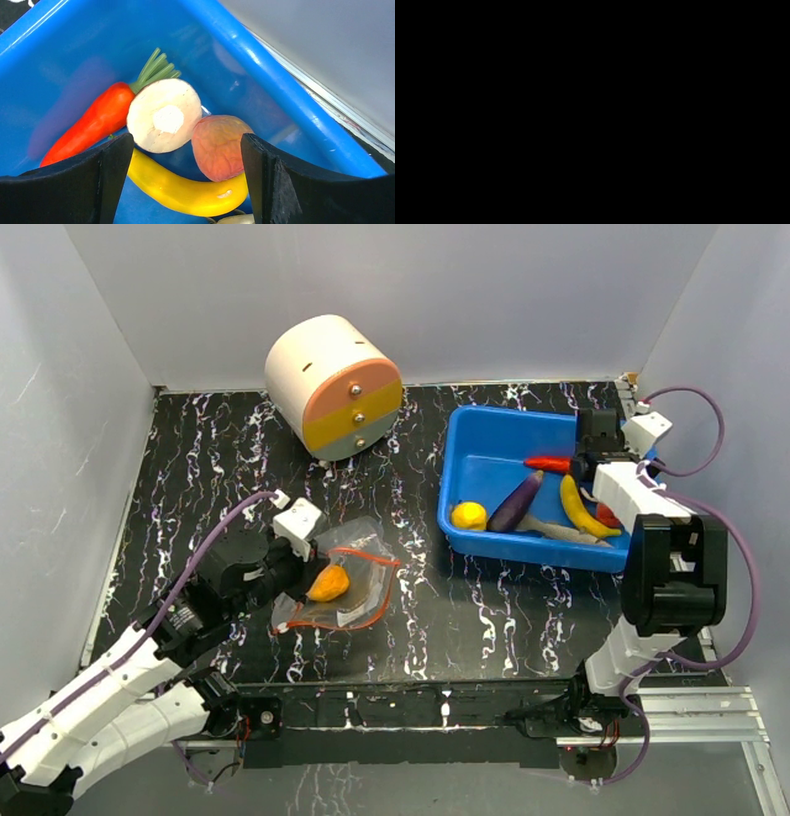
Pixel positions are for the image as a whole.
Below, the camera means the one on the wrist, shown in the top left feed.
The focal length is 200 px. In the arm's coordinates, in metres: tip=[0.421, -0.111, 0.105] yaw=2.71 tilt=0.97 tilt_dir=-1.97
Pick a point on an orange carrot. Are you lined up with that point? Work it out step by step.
Orange carrot: at (93, 121)
Spot straight below the gripper: (190, 136)
Error right in the picture ≈ -0.098 m
Error up in the picture ≈ 0.015 m
Picture right, in the arm's axes = (cos(yaw), sin(yaw)) = (cos(2.71), sin(2.71)) = (-0.908, 0.418)
Picture up, in the arm's axes = (-sin(yaw), cos(yaw)) = (-0.418, -0.908)
Move = error right × picture right + error up × picture up = -0.098 × (-0.908, 0.418) + 0.015 × (-0.418, -0.908) = (0.083, -0.055) m
Target = tip + move = (0.421, -0.111) + (0.083, -0.055) = (0.504, -0.166) m
Length of the move = √(0.083² + (-0.055)²) = 0.100 m
Lined up (within 0.02 m)? 0.100 ≥ 0.02, so no
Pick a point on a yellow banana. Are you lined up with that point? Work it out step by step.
Yellow banana: at (186, 189)
Spot straight below the gripper: (190, 136)
Error right in the picture ≈ -0.003 m
Error up in the picture ≈ -0.052 m
Picture right, in the arm's axes = (cos(yaw), sin(yaw)) = (cos(2.71), sin(2.71)) = (-0.908, 0.418)
Picture up, in the arm's axes = (-sin(yaw), cos(yaw)) = (-0.418, -0.908)
Move = error right × picture right + error up × picture up = -0.003 × (-0.908, 0.418) + (-0.052) × (-0.418, -0.908) = (0.024, 0.046) m
Target = tip + move = (0.421, -0.111) + (0.024, 0.046) = (0.445, -0.065) m
Length of the move = √(0.024² + 0.046²) = 0.052 m
Lined up (within 0.02 m)? 0.052 ≥ 0.02, so no
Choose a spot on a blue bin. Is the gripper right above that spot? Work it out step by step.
Blue bin: at (261, 70)
Spot straight below the gripper: (190, 136)
Error right in the picture ≈ 0.046 m
Error up in the picture ≈ 0.040 m
Picture right, in the arm's axes = (cos(yaw), sin(yaw)) = (cos(2.71), sin(2.71)) = (-0.908, 0.418)
Picture up, in the arm's axes = (-sin(yaw), cos(yaw)) = (-0.418, -0.908)
Move = error right × picture right + error up × picture up = 0.046 × (-0.908, 0.418) + 0.040 × (-0.418, -0.908) = (-0.058, -0.017) m
Target = tip + move = (0.421, -0.111) + (-0.058, -0.017) = (0.363, -0.128) m
Length of the move = √((-0.058)² + (-0.017)²) = 0.060 m
Lined up (within 0.02 m)? 0.060 ≥ 0.02, so no
